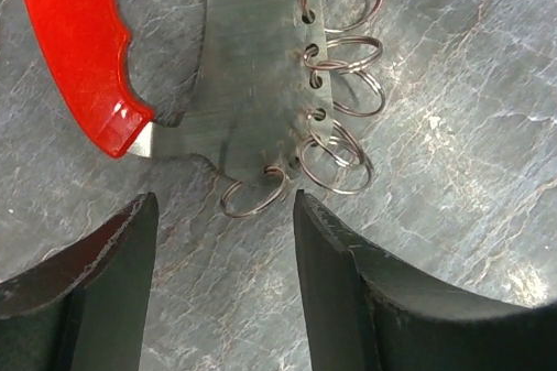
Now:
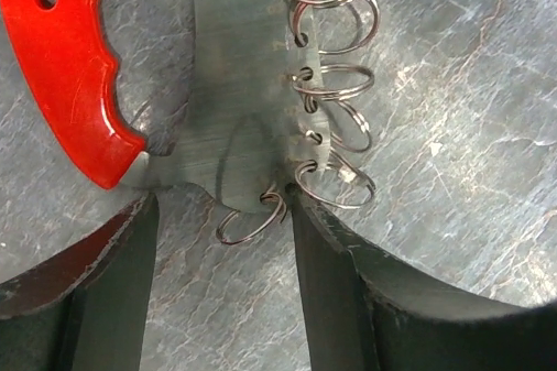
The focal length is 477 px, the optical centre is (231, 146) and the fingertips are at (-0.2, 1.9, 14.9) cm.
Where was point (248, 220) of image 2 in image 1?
[251, 191]
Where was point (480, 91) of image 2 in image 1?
[477, 67]
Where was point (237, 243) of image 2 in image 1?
[240, 217]
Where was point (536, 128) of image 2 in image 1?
[530, 104]
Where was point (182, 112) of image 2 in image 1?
[191, 82]
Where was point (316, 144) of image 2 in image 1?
[319, 120]
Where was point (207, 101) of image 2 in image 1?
[215, 75]
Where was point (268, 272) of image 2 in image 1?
[270, 241]
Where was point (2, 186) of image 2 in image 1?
[12, 152]
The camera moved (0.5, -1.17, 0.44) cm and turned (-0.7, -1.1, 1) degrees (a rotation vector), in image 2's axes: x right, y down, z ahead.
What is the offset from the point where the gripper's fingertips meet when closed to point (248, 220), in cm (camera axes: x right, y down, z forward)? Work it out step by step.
Match in image 1: (251, 191)
Lens distortion: small
Corrected for the turn = (251, 191) rotated by (0.7, 1.1, -1) degrees = (261, 185)
Parallax in y = 185 - 220 = -35 px
Pixels from centre = 185 - 146 = 39 px
Depth = (focal length * move down - pixels from centre * move ahead) / parallax = (477 * (-1.17) - 39 * 0.44) / (-35) = (-558.09 - 17.16) / (-35) = -575.25 / (-35) = 16.4 cm
Right of the camera = (x - centre x) * depth / focal length = (248 - 231) * 16.4 / 477 = 0.6 cm
Down from the camera = (y - centre y) * depth / focal length = (220 - 146) * 16.4 / 477 = 2.5 cm
Offset = (right, down, depth) - fingertips = (0.6, 2.5, 16.4) - (-0.2, 1.9, 14.9) = (0.8, 0.6, 1.5) cm
If I closed now, would that point be between the fingertips? maybe
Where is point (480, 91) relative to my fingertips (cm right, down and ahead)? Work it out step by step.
Match in image 1: (477, 67)
Lens distortion: small
Corrected for the turn = (477, 67) rotated by (0.7, 1.1, -1) degrees = (488, 56)
Parallax in y = 56 - 91 = -35 px
Pixels from centre = 56 - 146 = -90 px
Depth = (focal length * move down - pixels from centre * move ahead) / parallax = (477 * (-1.17) - (-90) * 0.44) / (-35) = (-558.09 - (-39.6)) / (-35) = -518.49 / (-35) = 14.8 cm
Right of the camera = (x - centre x) * depth / focal length = (480 - 231) * 14.8 / 477 = 7.7 cm
Down from the camera = (y - centre y) * depth / focal length = (91 - 146) * 14.8 / 477 = -1.7 cm
Offset = (right, down, depth) - fingertips = (7.7, -1.7, 14.8) - (-0.2, 1.9, 14.9) = (7.9, -3.6, -0.1) cm
If I closed now, would that point be between the fingertips? no
